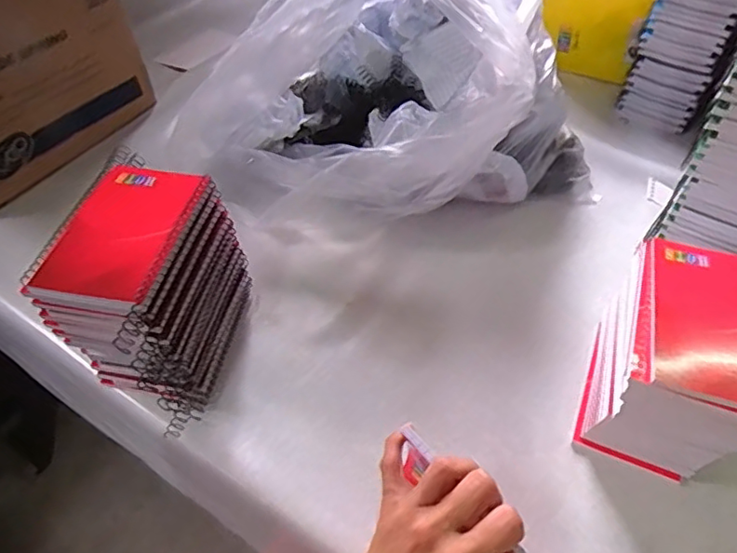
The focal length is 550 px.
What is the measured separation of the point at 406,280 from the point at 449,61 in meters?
0.243

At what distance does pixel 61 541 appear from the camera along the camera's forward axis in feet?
3.758

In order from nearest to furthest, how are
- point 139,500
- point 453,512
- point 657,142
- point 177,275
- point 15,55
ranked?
point 453,512 < point 177,275 < point 15,55 < point 657,142 < point 139,500

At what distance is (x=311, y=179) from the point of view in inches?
21.46

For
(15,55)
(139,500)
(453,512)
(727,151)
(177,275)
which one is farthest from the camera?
(139,500)

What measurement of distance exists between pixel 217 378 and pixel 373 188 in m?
0.233

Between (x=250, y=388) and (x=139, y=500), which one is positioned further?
(x=139, y=500)

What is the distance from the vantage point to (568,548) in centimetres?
39.3

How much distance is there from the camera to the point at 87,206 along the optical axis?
41.5 cm

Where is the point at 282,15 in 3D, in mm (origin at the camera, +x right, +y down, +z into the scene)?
(-86, -261, 554)

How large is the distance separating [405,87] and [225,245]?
1.046 feet

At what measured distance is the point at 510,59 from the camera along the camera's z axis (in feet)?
1.613

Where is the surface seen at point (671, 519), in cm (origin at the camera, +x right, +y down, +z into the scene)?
(22.1, 17.7, 40.3)

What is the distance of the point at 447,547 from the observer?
0.319 metres

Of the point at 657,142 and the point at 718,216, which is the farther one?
the point at 657,142

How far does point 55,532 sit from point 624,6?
4.560ft

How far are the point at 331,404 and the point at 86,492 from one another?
99.1cm

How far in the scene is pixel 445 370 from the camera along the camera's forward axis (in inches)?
19.47

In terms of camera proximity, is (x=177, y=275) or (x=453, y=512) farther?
(x=177, y=275)

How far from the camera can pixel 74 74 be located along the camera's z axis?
65.3 cm

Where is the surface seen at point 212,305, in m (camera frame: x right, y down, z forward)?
(-0.128, 0.024, 0.454)

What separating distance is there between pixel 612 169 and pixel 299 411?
18.51 inches

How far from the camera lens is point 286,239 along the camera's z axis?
593 millimetres
